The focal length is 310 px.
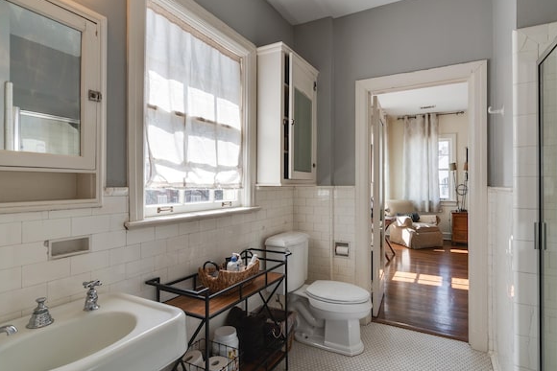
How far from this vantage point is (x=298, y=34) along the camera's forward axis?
9.78 ft

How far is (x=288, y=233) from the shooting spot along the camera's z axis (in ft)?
8.90

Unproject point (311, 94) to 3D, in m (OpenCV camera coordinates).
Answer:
(0.30, -0.82, 2.73)

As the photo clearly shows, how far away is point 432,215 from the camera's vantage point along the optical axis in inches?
248

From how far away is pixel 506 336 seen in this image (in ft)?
5.71

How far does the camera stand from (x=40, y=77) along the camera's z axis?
1129 mm

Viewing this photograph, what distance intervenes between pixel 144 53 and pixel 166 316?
1217mm

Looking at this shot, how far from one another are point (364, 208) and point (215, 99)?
1588 millimetres

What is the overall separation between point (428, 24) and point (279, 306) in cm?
268

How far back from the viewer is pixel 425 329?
265 cm

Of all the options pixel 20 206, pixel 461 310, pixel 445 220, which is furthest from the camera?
pixel 445 220

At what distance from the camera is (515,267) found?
1.48m

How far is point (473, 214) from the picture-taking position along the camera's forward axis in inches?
92.1

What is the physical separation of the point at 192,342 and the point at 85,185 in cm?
100

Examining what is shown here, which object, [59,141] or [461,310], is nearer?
[59,141]

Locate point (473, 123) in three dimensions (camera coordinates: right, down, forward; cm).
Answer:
(149, -48, 231)

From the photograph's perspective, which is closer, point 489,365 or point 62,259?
point 62,259

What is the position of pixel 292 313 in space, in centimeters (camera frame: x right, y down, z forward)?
(11, 101, 245)

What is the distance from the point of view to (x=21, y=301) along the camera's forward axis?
3.63 ft

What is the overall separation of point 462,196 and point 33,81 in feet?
22.9

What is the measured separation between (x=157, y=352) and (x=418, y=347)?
2.12 metres

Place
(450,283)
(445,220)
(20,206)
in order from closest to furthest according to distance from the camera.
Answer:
(20,206) → (450,283) → (445,220)

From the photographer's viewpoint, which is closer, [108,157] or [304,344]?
[108,157]
